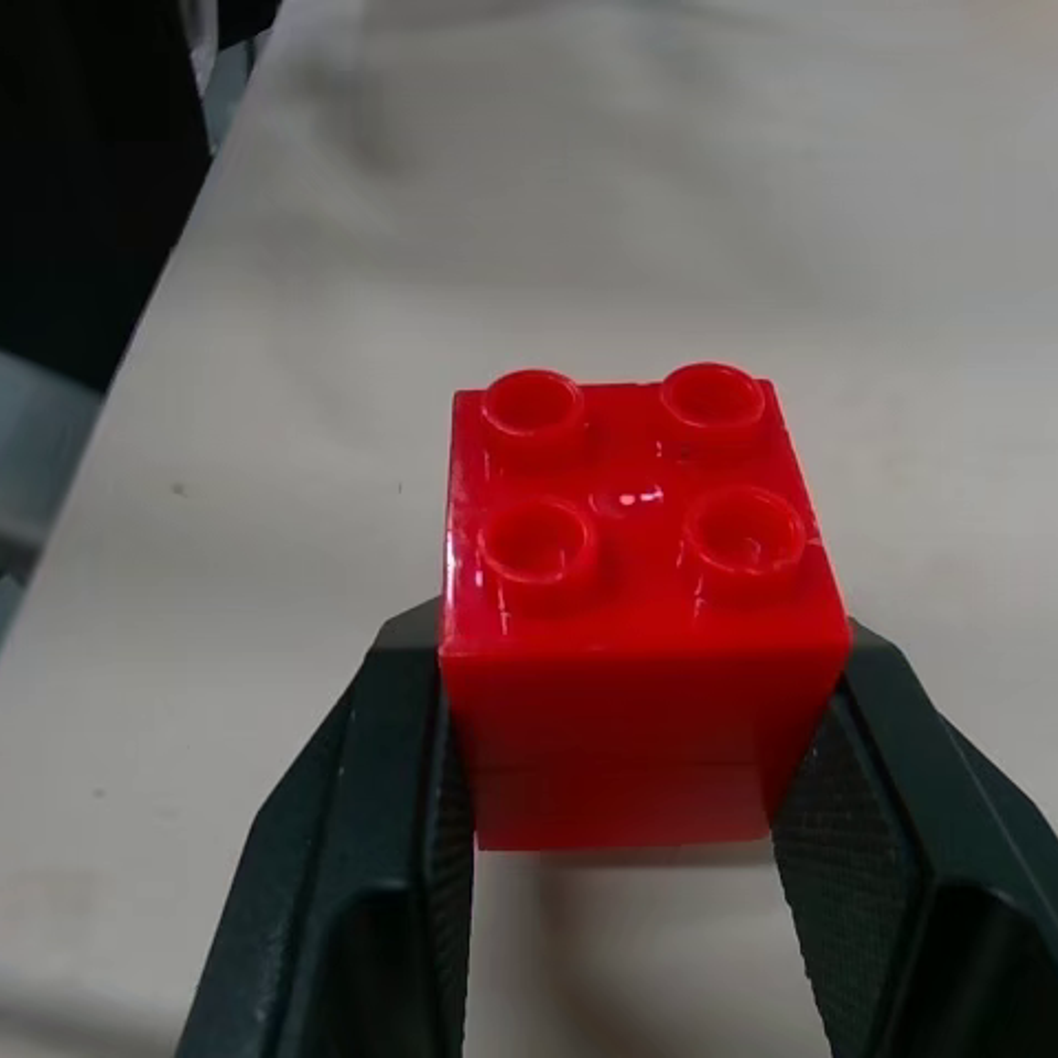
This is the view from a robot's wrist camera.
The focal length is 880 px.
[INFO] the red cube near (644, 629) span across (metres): 0.032
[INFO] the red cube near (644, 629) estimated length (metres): 0.046
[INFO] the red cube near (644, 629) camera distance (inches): 2.7
